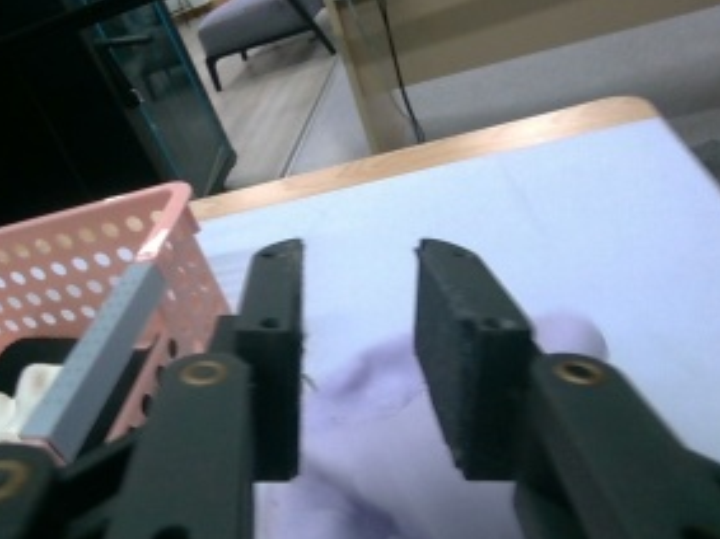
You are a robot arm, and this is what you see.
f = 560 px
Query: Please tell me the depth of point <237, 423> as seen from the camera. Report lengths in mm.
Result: 61mm
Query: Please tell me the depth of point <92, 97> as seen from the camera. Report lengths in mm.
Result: 1348mm
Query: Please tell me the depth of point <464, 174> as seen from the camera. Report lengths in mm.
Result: 346mm
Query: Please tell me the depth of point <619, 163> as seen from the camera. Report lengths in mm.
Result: 305mm
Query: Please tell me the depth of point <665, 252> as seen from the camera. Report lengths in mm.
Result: 245mm
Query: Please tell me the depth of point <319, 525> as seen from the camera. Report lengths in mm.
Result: 187mm
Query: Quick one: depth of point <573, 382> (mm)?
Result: 70mm
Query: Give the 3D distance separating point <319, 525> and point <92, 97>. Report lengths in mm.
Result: 1438mm
